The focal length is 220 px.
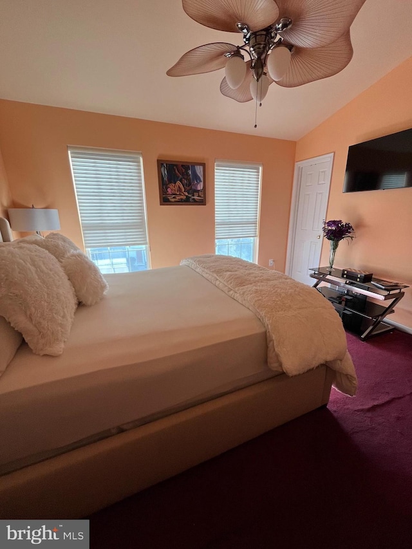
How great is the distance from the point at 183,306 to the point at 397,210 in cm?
271

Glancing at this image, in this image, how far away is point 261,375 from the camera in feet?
4.02

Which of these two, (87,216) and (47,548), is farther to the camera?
(87,216)

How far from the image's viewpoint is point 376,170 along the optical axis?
8.36ft

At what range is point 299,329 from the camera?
1.14 m

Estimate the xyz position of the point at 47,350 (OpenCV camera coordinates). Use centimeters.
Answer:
(-63, 30, 88)

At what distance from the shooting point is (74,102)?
233cm

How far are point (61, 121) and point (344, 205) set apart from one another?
11.9 feet

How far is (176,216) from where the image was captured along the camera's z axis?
317cm

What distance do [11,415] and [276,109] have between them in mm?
3613

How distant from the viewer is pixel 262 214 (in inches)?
148

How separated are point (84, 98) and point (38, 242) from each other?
72.3 inches

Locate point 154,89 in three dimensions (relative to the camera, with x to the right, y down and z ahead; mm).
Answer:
(-533, -1926, 2291)

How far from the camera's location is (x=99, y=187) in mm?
2738

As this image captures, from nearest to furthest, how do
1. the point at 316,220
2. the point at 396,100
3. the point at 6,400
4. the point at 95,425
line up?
the point at 6,400, the point at 95,425, the point at 396,100, the point at 316,220

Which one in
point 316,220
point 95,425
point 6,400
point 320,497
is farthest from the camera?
point 316,220

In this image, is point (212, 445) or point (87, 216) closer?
point (212, 445)

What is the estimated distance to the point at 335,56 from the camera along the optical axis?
1.31 meters

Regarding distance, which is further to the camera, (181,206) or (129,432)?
(181,206)

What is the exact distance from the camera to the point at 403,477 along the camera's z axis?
45.5 inches

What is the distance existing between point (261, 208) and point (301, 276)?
4.67 ft

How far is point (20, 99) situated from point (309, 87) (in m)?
3.06

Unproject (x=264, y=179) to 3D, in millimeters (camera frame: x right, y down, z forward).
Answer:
(968, -1566, 3613)
